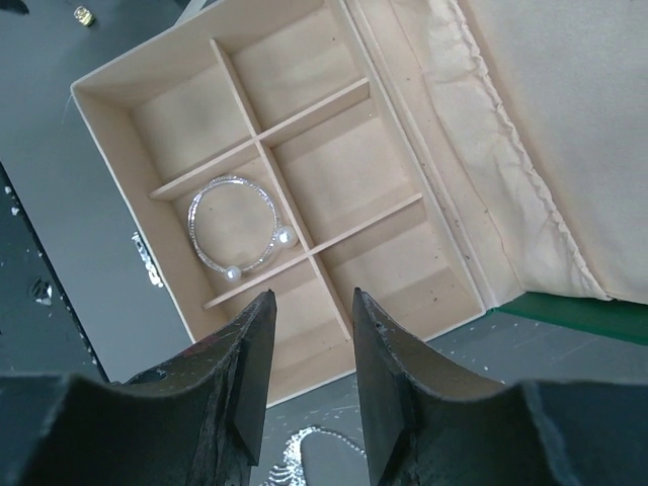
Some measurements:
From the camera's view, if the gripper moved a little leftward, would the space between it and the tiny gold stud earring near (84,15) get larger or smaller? Smaller
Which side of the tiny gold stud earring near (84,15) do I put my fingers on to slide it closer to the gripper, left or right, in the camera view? Left
